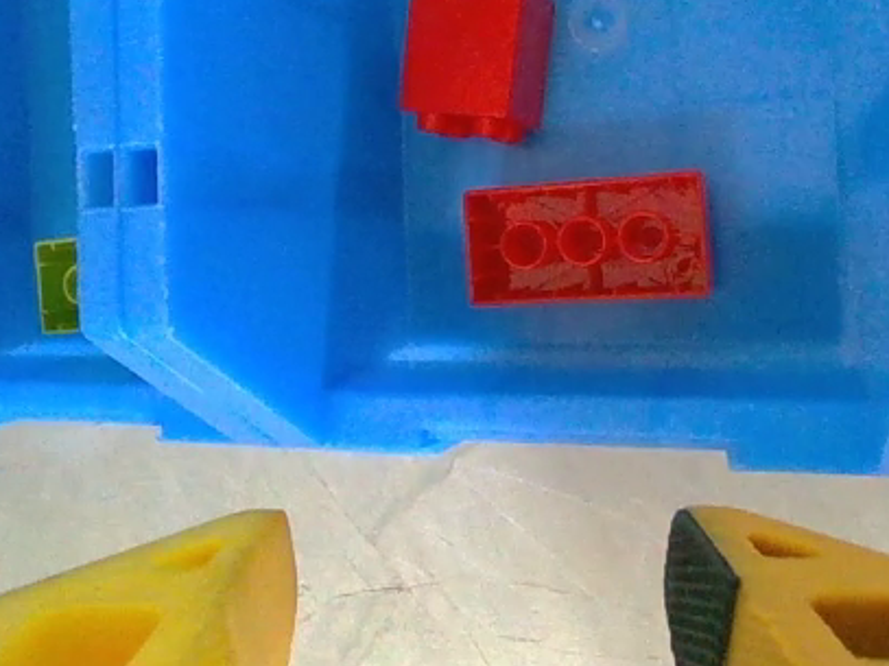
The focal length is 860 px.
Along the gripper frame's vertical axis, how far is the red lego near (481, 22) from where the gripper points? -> up: 0.9 in
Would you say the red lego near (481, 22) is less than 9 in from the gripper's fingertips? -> yep
